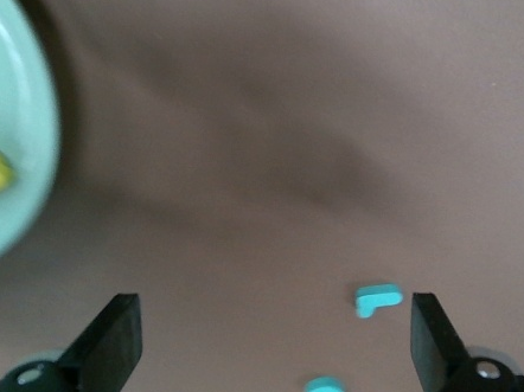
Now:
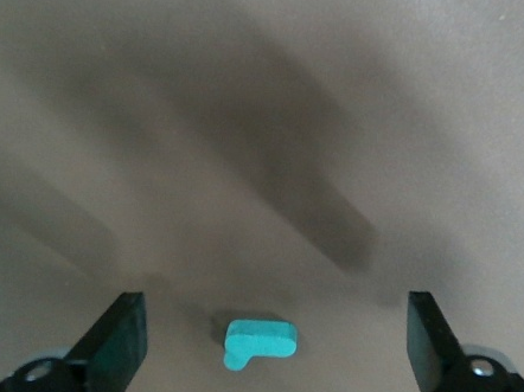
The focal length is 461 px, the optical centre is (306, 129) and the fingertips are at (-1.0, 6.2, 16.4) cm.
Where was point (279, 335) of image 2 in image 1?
[389, 291]
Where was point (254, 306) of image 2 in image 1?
[370, 276]
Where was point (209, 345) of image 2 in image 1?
[344, 305]
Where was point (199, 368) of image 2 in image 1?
[342, 321]
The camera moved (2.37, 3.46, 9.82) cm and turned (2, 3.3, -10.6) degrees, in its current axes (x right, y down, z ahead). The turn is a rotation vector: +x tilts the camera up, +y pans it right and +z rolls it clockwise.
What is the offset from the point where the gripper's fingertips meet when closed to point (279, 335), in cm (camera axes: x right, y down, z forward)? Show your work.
Match in image 1: (389, 291)
Lens distortion: small
Without the rotation = (389, 291) rotated by (-2, -3.3, 10.6) degrees = (330, 318)
Shift in x = 330 - 279 = 51 px
Pixels from centre = 330 - 306 = 24 px
Depth = (focal length * move right - pixels from centre * move ahead) / shift = (461 * 2.37 - 24 * 9.82) / 51 = (1092.57 - 235.68) / 51 = 856.89 / 51 = 16.8 cm
Right of the camera = (x - centre x) * depth / focal length = (279 - 306) * 16.8 / 461 = -1.0 cm
Down from the camera = (y - centre y) * depth / focal length = (335 - 129) * 16.8 / 461 = 7.5 cm
Offset = (right, down, depth) - fingertips = (-1.0, 7.5, 16.8) - (-1.0, 6.2, 16.4) = (0.0, 1.3, 0.4) cm
Between the fingers? maybe
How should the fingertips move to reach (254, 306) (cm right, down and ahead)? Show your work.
Match in image 1: (370, 276)
Lens distortion: small
Without the rotation = (370, 276) rotated by (-2, -3.3, 10.6) degrees = (314, 300)
Shift in x = 314 - 254 = 60 px
Pixels from centre = 314 - 306 = 8 px
Depth = (focal length * move right - pixels from centre * move ahead) / shift = (461 * 2.37 - 8 * 9.82) / 60 = (1092.57 - 78.56) / 60 = 1014.01 / 60 = 16.9 cm
Right of the camera = (x - centre x) * depth / focal length = (254 - 306) * 16.9 / 461 = -1.9 cm
Down from the camera = (y - centre y) * depth / focal length = (306 - 129) * 16.9 / 461 = 6.5 cm
Offset = (right, down, depth) - fingertips = (-1.9, 6.5, 16.9) - (-1.0, 6.2, 16.4) = (-0.9, 0.3, 0.5) cm
Between the fingers? yes
